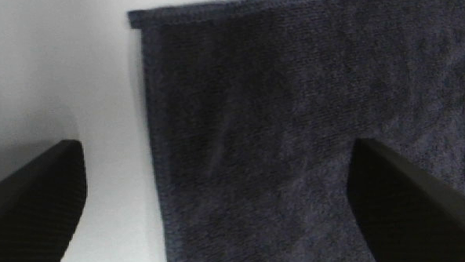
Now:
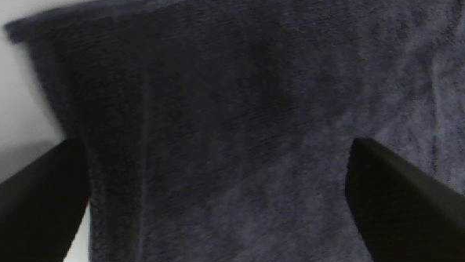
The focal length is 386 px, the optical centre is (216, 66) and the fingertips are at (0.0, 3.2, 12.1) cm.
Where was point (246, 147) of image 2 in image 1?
[311, 143]
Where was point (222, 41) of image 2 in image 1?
[297, 46]
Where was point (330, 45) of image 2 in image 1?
[384, 55]
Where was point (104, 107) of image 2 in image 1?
[201, 97]
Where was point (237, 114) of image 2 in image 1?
[305, 112]
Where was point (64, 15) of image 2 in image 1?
[177, 14]
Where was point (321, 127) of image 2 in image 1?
[373, 129]
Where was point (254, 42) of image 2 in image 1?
[323, 48]
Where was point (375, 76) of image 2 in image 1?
[420, 86]
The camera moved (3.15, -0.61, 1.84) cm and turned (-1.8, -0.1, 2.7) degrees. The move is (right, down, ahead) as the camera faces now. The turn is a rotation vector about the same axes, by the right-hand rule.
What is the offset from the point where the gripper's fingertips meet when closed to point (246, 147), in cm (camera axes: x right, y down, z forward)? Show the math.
Match in image 1: (311, 143)
Lens distortion: small
With the camera's turn undone = (311, 143) rotated by (1.8, 0.1, -2.7) degrees = (314, 126)
Shift in x = 314 - 246 = 68 px
Pixels from centre = 314 - 216 = 98 px
Depth = (focal length × move right - pixels from centre × move ahead) / shift = (386 × 3.15 - 98 × 1.84) / 68 = (1215.9 - 180.32) / 68 = 1035.58 / 68 = 15.2 cm
Right of the camera = (x - centre x) × depth / focal length = (246 - 216) × 15.2 / 386 = 1.2 cm
Down from the camera = (y - centre y) × depth / focal length = (147 - 66) × 15.2 / 386 = 3.2 cm
Offset = (right, down, depth) - fingertips = (1.2, 3.2, 15.2) - (0.0, 3.2, 12.1) = (1.2, 0.0, 3.1) cm
If I closed now, would that point be between the fingertips? no
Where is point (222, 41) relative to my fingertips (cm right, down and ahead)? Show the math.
Match in image 1: (297, 46)
Lens distortion: small
With the camera's turn undone = (297, 46) rotated by (1.8, 0.1, -2.7) degrees = (297, 30)
Shift in x = 297 - 222 = 75 px
Pixels from centre = 297 - 216 = 81 px
Depth = (focal length × move right - pixels from centre × move ahead) / shift = (386 × 3.15 - 81 × 1.84) / 75 = (1215.9 - 149.04) / 75 = 1066.86 / 75 = 14.2 cm
Right of the camera = (x - centre x) × depth / focal length = (222 - 216) × 14.2 / 386 = 0.2 cm
Down from the camera = (y - centre y) × depth / focal length = (41 - 66) × 14.2 / 386 = -0.9 cm
Offset = (right, down, depth) - fingertips = (0.2, -0.9, 14.2) - (0.0, 3.2, 12.1) = (0.2, -4.1, 2.1) cm
If I closed now, would that point be between the fingertips? no
